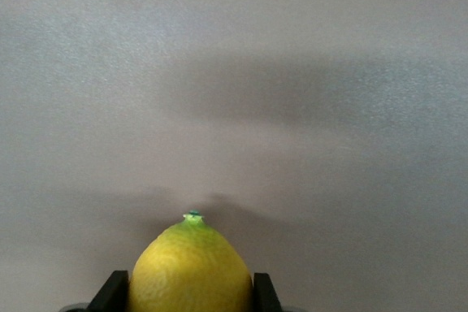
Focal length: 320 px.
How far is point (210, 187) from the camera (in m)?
0.185
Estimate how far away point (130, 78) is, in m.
0.168
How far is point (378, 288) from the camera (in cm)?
20.1
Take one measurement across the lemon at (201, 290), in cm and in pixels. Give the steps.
True span ≈ 5.6 cm
Endpoints: (128, 290), (252, 290)
Span in pixels = 252 − 128 = 124 px
